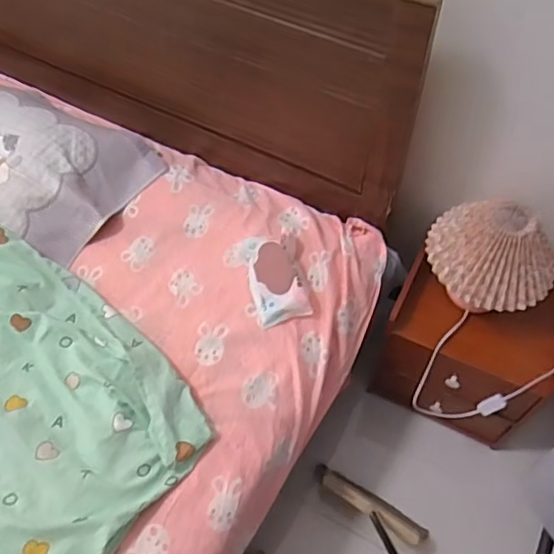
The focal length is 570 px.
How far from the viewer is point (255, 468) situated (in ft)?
3.137

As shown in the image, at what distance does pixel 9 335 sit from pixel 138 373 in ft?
0.820

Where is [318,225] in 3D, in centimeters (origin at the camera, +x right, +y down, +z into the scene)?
(8.3, -10.4, 115.5)

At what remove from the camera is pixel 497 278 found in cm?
96.1

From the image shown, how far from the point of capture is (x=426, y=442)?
1389 millimetres

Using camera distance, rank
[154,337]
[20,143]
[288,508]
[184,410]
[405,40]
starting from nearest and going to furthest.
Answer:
[405,40] → [184,410] → [154,337] → [20,143] → [288,508]

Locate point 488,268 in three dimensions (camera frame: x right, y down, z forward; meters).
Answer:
(0.356, -0.014, 0.959)

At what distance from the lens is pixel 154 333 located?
106.3 cm

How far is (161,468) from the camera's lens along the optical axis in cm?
91.3

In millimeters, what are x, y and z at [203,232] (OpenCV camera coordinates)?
(-151, -91, 1174)

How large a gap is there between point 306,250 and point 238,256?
0.440 ft

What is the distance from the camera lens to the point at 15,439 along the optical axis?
3.003 feet

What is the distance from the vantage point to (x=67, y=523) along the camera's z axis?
2.732ft

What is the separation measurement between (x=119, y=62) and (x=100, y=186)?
30.4 cm

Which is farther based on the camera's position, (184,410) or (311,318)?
(311,318)

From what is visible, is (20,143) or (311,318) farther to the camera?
(20,143)

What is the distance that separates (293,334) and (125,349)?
30.0 cm

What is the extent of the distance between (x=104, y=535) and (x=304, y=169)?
0.754 m

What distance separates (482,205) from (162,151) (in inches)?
27.96

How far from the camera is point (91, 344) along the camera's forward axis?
1.005 m

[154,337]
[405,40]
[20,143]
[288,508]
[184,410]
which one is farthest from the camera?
[288,508]

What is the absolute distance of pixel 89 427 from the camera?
3.037 feet

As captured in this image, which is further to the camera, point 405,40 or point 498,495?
point 498,495
